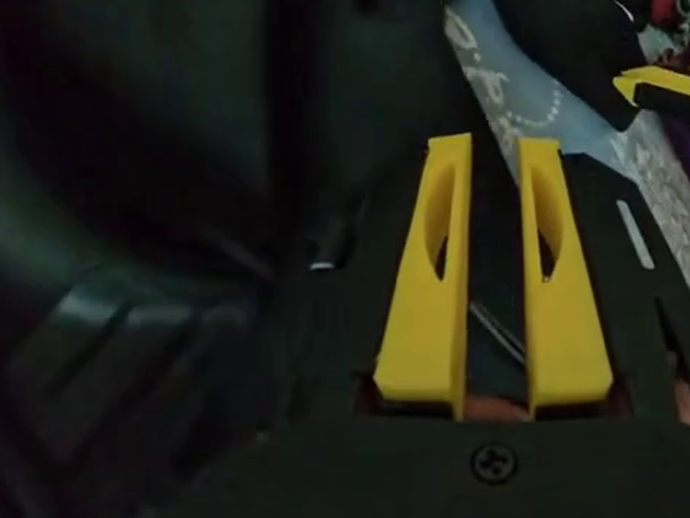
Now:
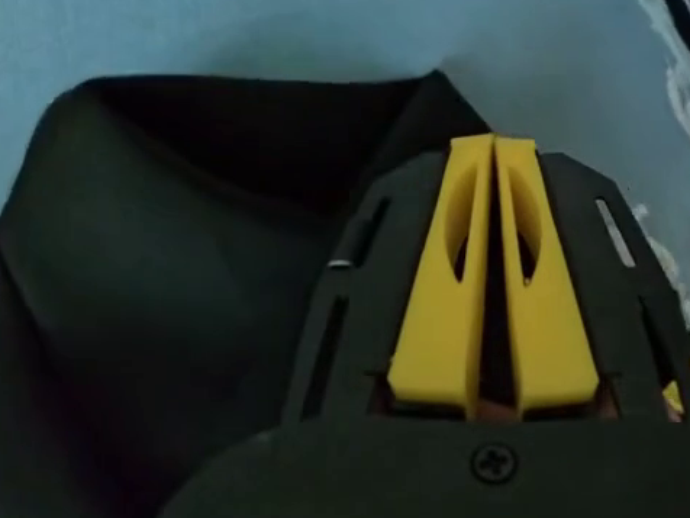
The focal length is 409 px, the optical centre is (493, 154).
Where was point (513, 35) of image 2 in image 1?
out of view
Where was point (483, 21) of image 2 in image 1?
out of view
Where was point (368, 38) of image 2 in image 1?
out of view
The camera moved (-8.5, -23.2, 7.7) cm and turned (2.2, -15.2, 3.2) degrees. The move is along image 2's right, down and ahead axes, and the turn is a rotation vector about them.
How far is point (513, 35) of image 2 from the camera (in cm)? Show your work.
Match in image 1: out of view, so can't triangulate
Estimated depth ≈ 37.1 cm
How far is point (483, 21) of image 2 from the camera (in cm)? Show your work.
Match in image 1: out of view, so can't triangulate
Estimated depth ≈ 35.5 cm
